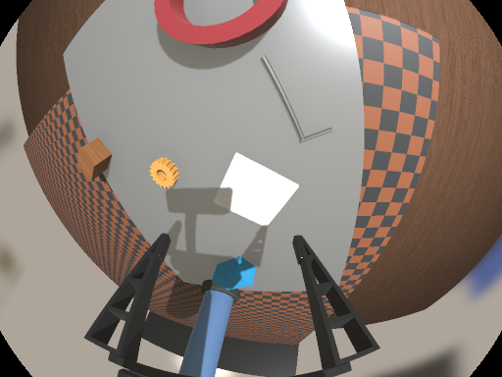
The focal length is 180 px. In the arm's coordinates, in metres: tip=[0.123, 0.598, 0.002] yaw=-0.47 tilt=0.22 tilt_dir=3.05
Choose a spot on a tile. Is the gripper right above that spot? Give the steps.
Tile: pixel (254, 190)
Going straight down, the gripper lands at: (246, 191)
Gap right in the image ~ 0.008 m
Gap up in the image ~ 0.002 m
Image right, in the arm's axes = (cos(yaw), sin(yaw)) = (cos(-0.47), sin(-0.47)) = (0.892, -0.453)
Image up, in the arm's axes = (-sin(yaw), cos(yaw)) = (0.453, 0.892)
Move = gap right * image right + gap up * image up = 0.008 * (0.892, -0.453) + 0.002 * (0.453, 0.892) = (0.008, -0.002) m
Target = tip + move = (0.123, 0.598) + (0.008, -0.002) = (0.131, 0.596) m
Length of the move = sqrt(0.008**2 + (-0.002)**2) = 0.008 m
Lined up (within 0.02 m)? 0.008 < 0.02, so yes
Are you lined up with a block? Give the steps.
Block: pixel (234, 273)
Going straight down, the gripper lands at: (246, 191)
Gap right in the image ~ -0.009 m
Gap up in the image ~ -0.129 m
Image right, in the arm's axes = (cos(yaw), sin(yaw)) = (cos(-0.47), sin(-0.47)) = (0.892, -0.453)
Image up, in the arm's axes = (-sin(yaw), cos(yaw)) = (0.453, 0.892)
Move = gap right * image right + gap up * image up = -0.009 * (0.892, -0.453) + (-0.129) * (0.453, 0.892) = (-0.066, -0.111) m
Target = tip + move = (0.123, 0.598) + (-0.066, -0.111) = (0.057, 0.487) m
Length of the move = sqrt((-0.066)**2 + (-0.111)**2) = 0.129 m
Lined up (within 0.02 m)? 0.129 >= 0.02, so no
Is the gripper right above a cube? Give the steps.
Cube: pixel (94, 158)
Going straight down, the gripper lands at: (246, 191)
Gap right in the image ~ -0.205 m
Gap up in the image ~ 0.039 m
Image right, in the arm's axes = (cos(yaw), sin(yaw)) = (cos(-0.47), sin(-0.47)) = (0.892, -0.453)
Image up, in the arm's axes = (-sin(yaw), cos(yaw)) = (0.453, 0.892)
Move = gap right * image right + gap up * image up = -0.205 * (0.892, -0.453) + 0.039 * (0.453, 0.892) = (-0.165, 0.128) m
Target = tip + move = (0.123, 0.598) + (-0.165, 0.128) = (-0.042, 0.726) m
Length of the move = sqrt((-0.165)**2 + 0.128**2) = 0.209 m
Lined up (within 0.02 m)? 0.209 >= 0.02, so no
